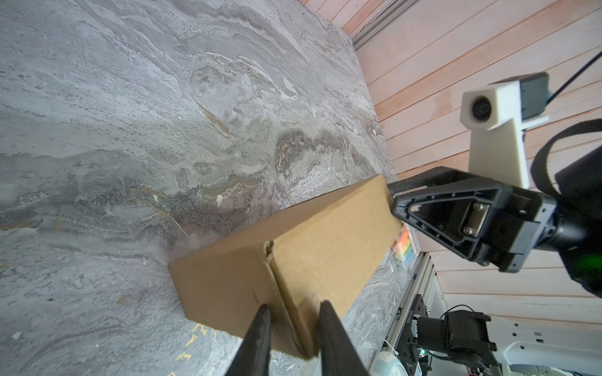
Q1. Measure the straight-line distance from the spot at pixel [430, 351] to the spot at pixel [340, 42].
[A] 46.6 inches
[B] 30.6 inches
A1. [B] 30.6 inches

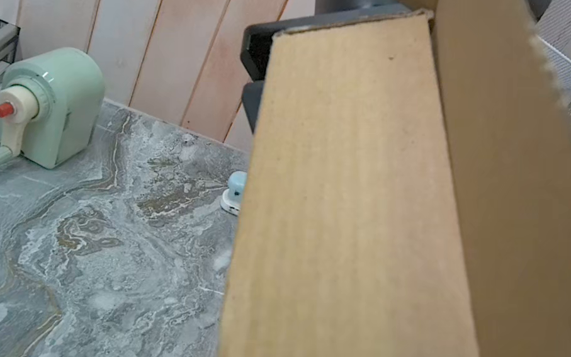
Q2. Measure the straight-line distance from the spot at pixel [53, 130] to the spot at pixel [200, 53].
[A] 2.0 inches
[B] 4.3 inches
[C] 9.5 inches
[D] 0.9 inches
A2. [C] 9.5 inches

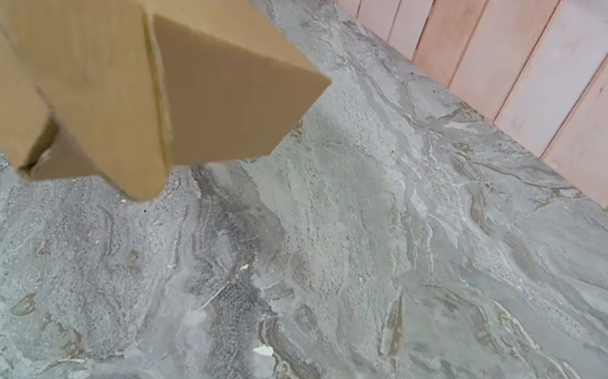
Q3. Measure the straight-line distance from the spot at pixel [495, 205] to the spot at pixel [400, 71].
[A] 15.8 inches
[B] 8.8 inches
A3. [B] 8.8 inches

